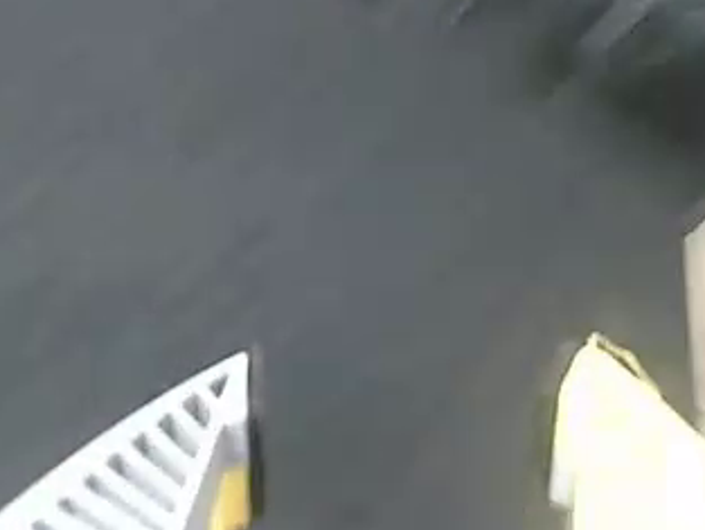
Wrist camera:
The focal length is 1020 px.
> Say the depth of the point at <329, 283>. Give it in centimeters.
47.2 centimeters.
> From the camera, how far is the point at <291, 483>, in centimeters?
41.6 centimeters.
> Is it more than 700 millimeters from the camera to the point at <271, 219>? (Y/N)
N.
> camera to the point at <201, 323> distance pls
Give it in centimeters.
44.4 centimeters.
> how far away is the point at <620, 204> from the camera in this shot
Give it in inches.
21.4 inches.
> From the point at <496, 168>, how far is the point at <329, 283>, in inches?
4.8 inches.
